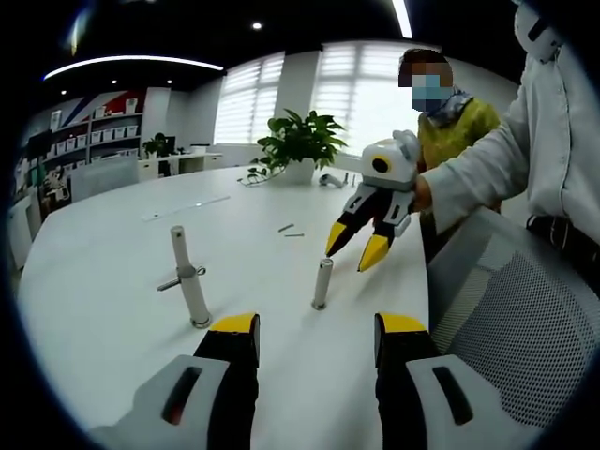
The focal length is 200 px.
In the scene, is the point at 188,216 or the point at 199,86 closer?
the point at 188,216

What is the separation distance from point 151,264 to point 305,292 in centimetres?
23.7

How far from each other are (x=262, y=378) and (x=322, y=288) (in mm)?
114

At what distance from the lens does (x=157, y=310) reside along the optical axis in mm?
156

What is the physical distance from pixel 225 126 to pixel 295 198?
3774 millimetres

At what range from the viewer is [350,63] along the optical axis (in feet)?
6.458

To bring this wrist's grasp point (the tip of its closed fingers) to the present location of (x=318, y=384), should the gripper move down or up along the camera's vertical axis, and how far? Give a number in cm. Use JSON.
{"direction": "down", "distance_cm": 7.2}

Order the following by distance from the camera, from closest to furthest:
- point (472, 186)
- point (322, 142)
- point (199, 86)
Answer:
1. point (472, 186)
2. point (322, 142)
3. point (199, 86)

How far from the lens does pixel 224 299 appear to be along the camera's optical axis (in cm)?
20.2

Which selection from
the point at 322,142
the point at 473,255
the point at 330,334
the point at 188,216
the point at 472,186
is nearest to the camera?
the point at 330,334

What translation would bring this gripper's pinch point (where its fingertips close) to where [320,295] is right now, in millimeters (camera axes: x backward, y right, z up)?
(-96, 3, -17)

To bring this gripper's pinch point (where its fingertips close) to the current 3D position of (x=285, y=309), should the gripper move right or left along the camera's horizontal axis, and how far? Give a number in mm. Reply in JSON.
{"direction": "left", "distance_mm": 36}

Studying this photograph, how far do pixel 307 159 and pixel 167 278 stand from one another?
2.487ft

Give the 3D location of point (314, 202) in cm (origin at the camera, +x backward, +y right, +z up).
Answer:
(-63.7, 0.1, 8.2)

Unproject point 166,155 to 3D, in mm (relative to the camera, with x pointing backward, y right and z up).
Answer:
(-2473, -2489, 1232)

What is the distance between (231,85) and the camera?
3057mm

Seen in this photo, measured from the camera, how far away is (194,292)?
0.146 meters

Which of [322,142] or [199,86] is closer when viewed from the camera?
[322,142]

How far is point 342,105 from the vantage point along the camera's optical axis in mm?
2218

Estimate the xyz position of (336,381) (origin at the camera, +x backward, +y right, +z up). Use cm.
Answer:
(-13.1, 1.9, -13.0)

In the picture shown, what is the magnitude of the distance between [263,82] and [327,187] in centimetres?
311.2

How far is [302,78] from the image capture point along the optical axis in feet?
7.596

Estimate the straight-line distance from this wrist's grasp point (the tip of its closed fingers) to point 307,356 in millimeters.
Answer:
71

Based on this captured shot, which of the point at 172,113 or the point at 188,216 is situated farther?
the point at 172,113

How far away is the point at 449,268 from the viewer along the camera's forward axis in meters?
0.275

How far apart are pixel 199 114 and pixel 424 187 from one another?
5.222 metres

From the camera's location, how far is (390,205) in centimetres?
24.9
